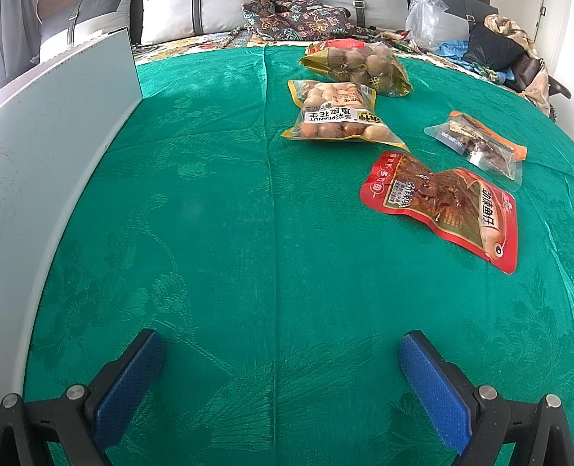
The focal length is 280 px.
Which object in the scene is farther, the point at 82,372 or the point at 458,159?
the point at 458,159

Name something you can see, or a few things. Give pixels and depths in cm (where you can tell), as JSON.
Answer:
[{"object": "pale grey flat board", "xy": [7, 196]}, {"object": "green patterned bedspread", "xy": [232, 236], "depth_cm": 15.0}]

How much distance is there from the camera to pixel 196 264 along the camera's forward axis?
0.138m

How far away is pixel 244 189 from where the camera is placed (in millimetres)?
174

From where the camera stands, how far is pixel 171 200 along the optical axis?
168mm

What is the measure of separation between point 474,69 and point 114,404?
55.85 inches

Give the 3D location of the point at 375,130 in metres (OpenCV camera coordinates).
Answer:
(0.066, -0.077, 0.191)

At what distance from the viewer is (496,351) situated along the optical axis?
0.346ft

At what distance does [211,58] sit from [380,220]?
416 mm

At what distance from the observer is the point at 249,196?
0.170m

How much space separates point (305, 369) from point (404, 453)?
6.0cm

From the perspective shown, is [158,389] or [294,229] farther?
[294,229]

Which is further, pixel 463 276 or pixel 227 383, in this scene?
pixel 463 276

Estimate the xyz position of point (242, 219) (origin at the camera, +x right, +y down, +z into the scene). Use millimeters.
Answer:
(-25, -8, 158)

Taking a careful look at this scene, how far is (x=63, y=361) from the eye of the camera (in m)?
0.097

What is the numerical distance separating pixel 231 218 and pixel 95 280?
8.9 cm

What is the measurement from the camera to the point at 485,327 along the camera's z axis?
0.377ft

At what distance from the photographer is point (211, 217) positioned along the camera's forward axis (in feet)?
0.521
